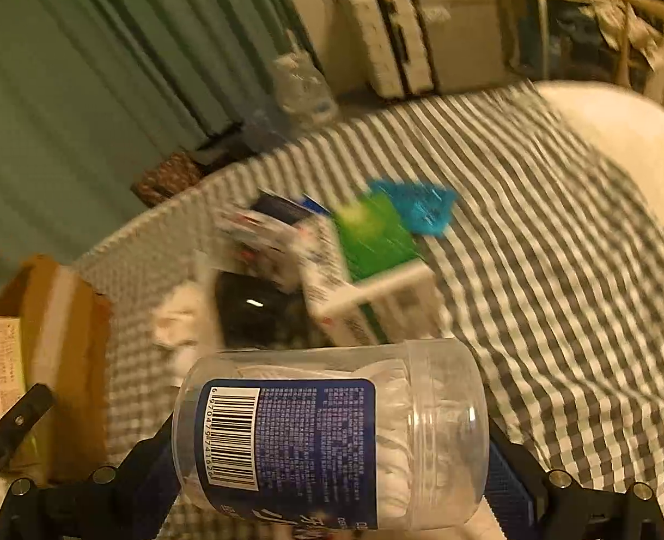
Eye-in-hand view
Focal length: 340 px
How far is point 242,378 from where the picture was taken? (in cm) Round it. Estimated at 9 cm.
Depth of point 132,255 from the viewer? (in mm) It's 431 mm away.
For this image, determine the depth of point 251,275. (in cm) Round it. That's 32 cm.
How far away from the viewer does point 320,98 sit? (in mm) The camera is 1306 mm from point 320,98.
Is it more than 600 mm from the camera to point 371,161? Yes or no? No
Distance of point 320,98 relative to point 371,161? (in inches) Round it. Estimated: 44 in.
